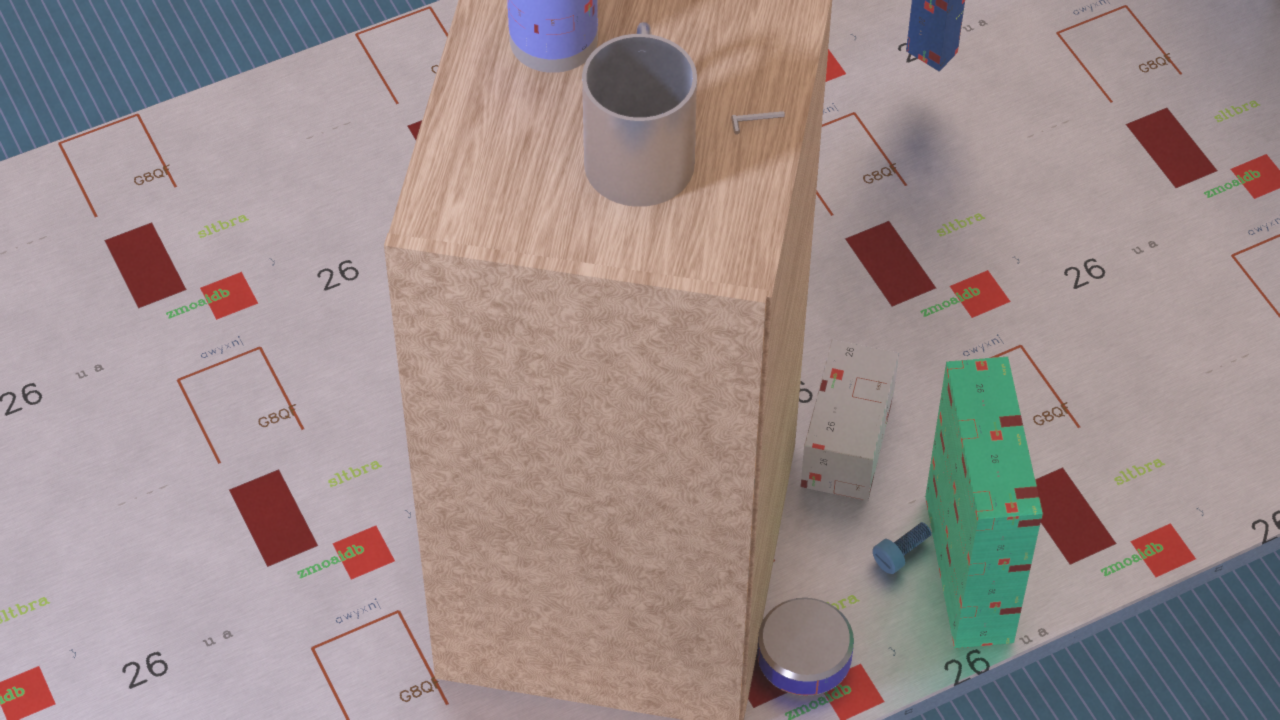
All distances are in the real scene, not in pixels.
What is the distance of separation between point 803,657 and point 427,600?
0.341 metres

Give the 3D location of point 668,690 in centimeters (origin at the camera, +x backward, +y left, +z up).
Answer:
(-246.8, -2.5, -28.8)

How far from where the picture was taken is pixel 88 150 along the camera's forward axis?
2881mm

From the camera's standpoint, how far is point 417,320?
2.081m

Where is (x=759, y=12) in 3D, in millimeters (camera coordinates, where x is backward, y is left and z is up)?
(-2143, -90, 263)

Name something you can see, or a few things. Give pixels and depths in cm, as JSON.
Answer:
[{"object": "box", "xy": [849, 420], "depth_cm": 260.6}, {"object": "mug", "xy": [644, 144], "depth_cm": 197.8}]

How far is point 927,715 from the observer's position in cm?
327.4

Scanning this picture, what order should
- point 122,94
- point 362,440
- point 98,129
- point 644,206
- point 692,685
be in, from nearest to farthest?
1. point 644,206
2. point 692,685
3. point 362,440
4. point 98,129
5. point 122,94

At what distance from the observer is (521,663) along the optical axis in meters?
2.478

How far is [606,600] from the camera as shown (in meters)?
2.362

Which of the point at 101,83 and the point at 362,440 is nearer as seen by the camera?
the point at 362,440

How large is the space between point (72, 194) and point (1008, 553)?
1037mm

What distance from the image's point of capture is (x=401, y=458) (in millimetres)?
2666

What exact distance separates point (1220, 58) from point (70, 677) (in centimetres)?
133.3

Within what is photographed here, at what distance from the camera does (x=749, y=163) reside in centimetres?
205.8

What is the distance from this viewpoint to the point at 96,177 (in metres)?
2.861

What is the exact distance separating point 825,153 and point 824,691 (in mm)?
622

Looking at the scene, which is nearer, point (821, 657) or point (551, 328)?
point (551, 328)
